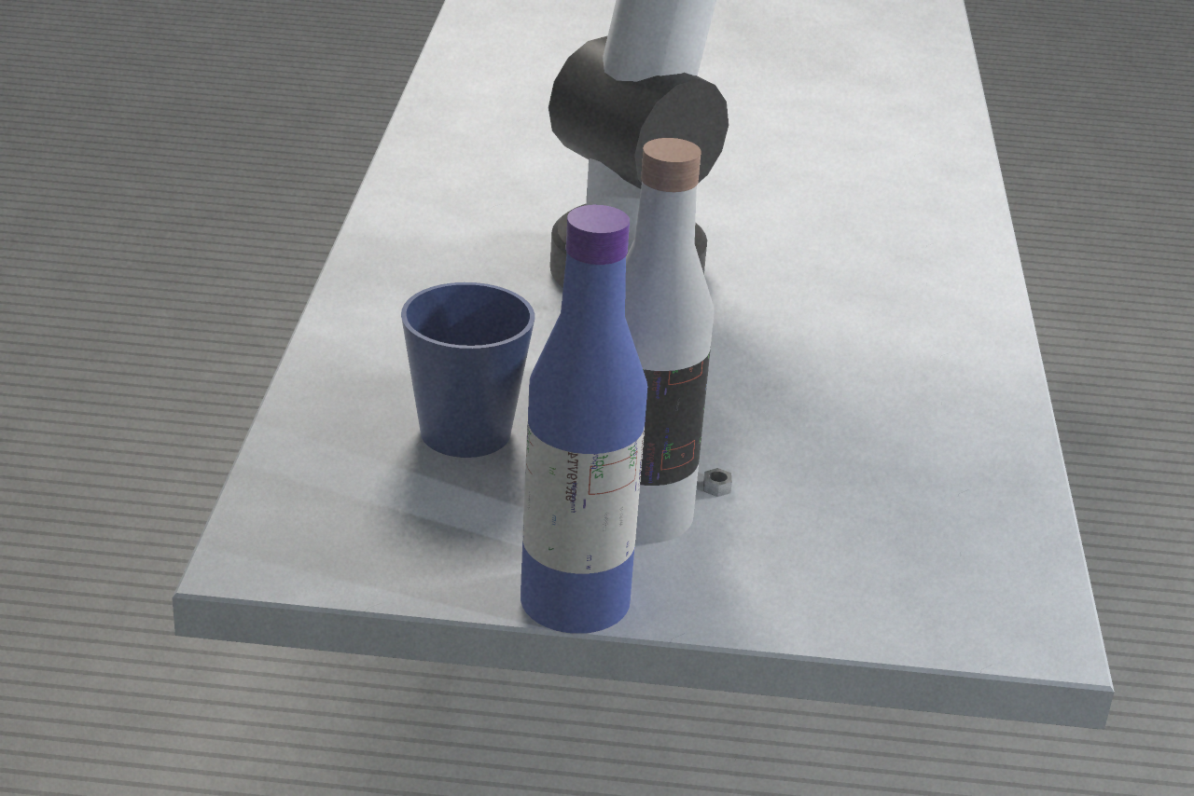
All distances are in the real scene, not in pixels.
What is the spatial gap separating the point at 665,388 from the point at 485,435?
155 mm

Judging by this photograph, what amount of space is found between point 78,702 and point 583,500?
1.11 meters

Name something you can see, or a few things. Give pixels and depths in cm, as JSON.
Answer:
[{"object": "cup", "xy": [466, 377], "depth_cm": 109.7}]

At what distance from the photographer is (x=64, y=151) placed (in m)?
2.99

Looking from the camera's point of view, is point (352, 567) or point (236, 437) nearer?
point (352, 567)

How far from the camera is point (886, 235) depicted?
1.42m

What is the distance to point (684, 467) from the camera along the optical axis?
1.05 metres

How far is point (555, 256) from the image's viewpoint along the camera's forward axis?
4.320 ft

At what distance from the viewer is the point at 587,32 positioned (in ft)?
5.72

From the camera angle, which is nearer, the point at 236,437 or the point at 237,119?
the point at 236,437

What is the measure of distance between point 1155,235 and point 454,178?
178.2cm

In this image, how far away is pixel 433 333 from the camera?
115.1 centimetres

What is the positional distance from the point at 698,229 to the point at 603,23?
0.49m

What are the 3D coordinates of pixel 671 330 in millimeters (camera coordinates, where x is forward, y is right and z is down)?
(1001, 39, -36)

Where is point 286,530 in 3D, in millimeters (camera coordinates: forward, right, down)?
(1066, -175, 75)

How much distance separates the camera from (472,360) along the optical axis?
108.9cm

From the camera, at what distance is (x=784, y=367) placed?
124.8cm
